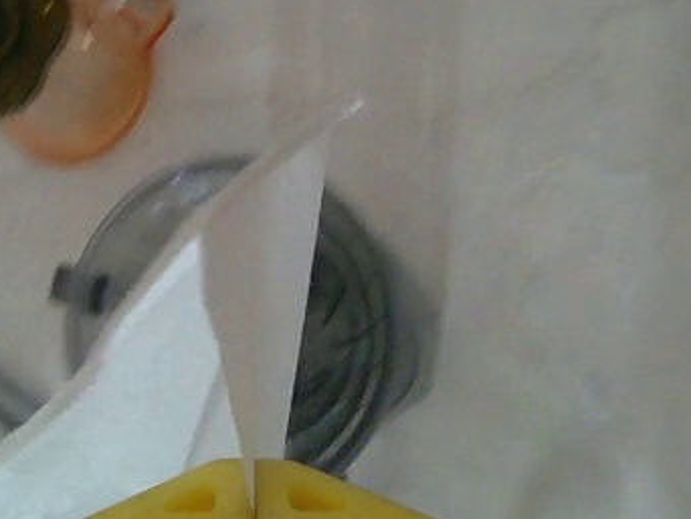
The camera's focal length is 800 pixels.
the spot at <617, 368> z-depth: 370 millimetres.
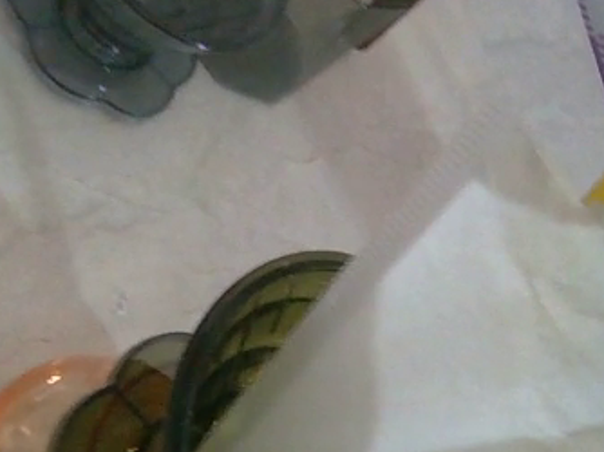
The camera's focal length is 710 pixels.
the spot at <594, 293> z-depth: 138 millimetres.
